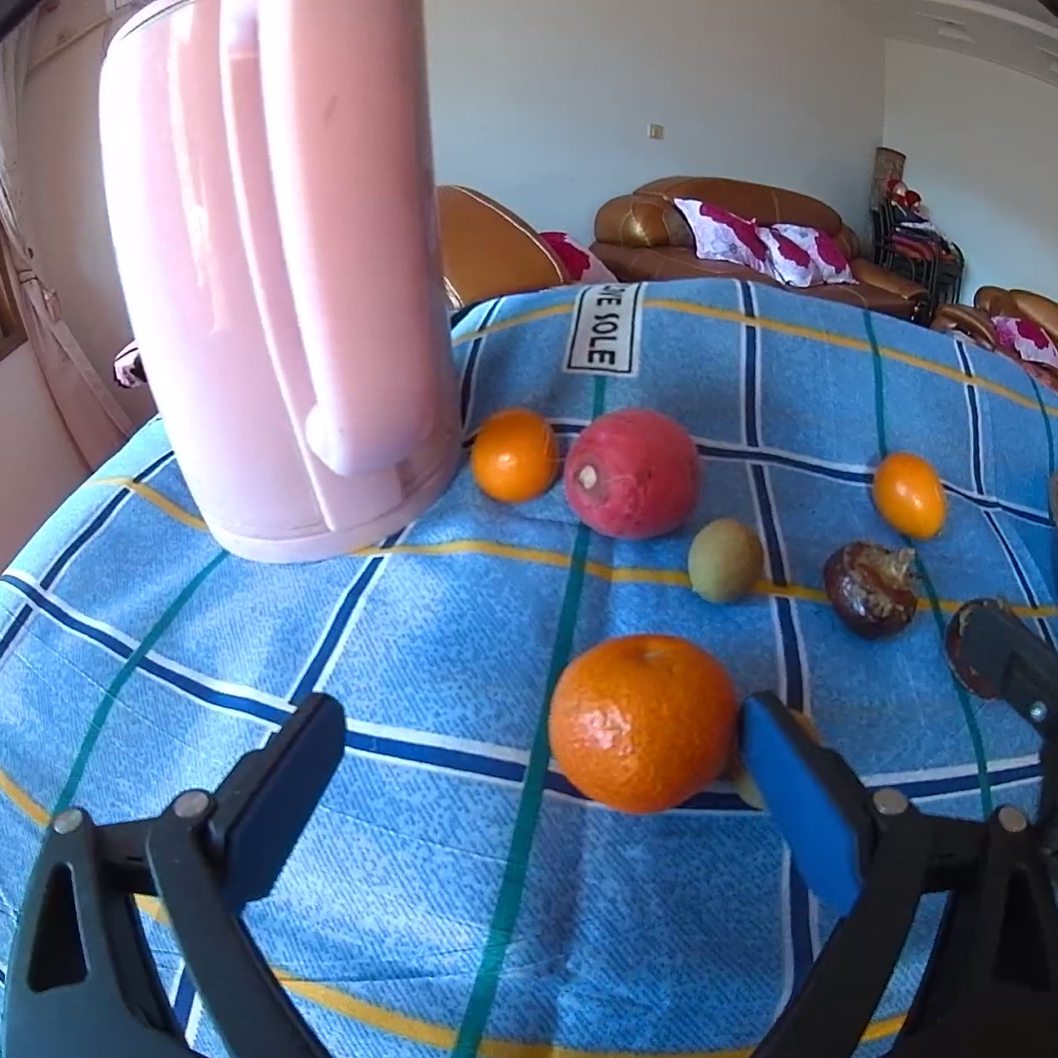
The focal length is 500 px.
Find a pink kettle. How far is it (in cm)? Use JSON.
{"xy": [247, 292], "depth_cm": 11.2}
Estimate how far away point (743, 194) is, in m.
2.045
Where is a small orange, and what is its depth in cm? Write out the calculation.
Location: (515, 455)
Edges: (501, 412), (526, 501)
Span in the image = √((526 - 501)² + (501 - 412)²) = 92 px
Physical span ≈ 3.8 cm
Distance from the camera = focal length · physical span / span in the image = 500 · 3.8 / 92 = 20.7 cm
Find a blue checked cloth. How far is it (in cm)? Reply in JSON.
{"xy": [129, 658], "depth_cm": 14.1}
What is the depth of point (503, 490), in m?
0.197
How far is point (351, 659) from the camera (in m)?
0.153
